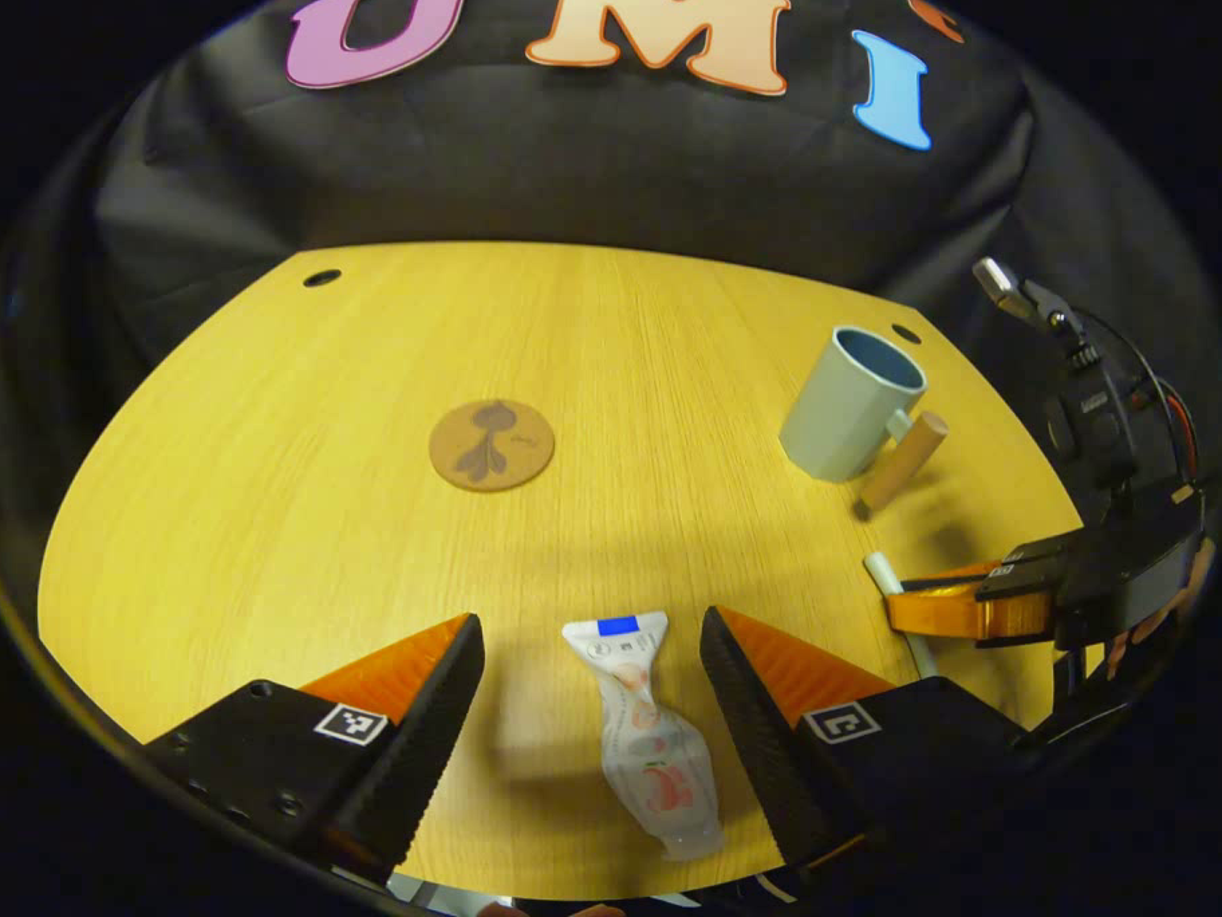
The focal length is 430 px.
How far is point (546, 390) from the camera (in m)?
0.328
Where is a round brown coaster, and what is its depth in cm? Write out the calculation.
Location: (491, 444)
Endpoints: (429, 446), (554, 446)
Apparent size = 554 − 429 = 125 px
Actual size ≈ 8.4 cm
Depth = focal length × actual size / apparent size = 430 × 8.4 / 125 = 28.9 cm
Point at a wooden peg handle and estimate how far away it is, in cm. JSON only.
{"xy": [903, 461], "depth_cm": 20.2}
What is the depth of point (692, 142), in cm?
43.5
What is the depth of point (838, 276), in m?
0.605
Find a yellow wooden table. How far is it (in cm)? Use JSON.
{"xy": [302, 488], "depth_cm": 23.0}
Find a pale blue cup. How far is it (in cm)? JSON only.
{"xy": [851, 404], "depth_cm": 23.8}
